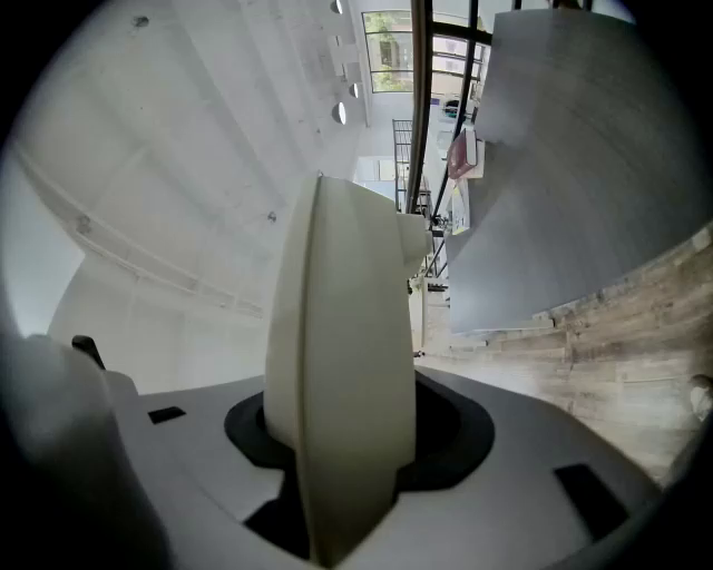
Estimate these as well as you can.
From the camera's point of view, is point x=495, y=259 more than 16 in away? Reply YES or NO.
YES.
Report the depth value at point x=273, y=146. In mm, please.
3043 mm from the camera.
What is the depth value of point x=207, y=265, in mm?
The camera is 2013 mm from point x=207, y=265.
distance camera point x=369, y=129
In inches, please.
That's 222.6 in.
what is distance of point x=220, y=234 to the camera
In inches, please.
Its depth is about 86.1 in.
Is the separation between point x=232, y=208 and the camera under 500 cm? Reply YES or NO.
YES.
